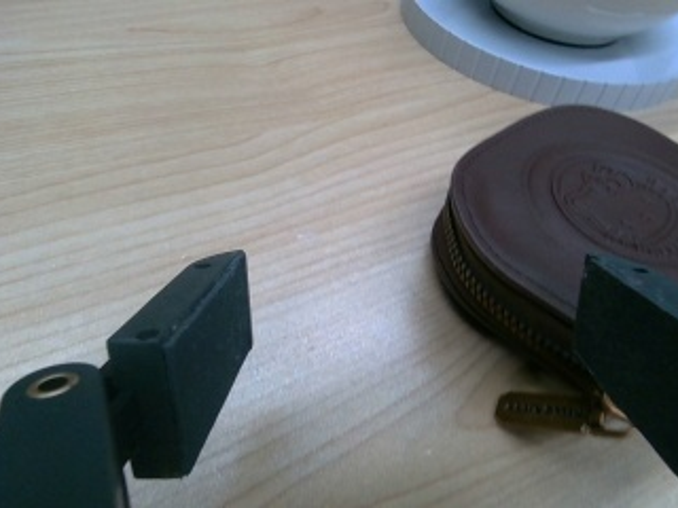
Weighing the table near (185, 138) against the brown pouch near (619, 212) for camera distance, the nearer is the brown pouch.
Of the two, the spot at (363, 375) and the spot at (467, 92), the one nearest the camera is the spot at (363, 375).
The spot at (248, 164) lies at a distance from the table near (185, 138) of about 2.8 cm.
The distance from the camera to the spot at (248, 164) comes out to 17.6 cm.
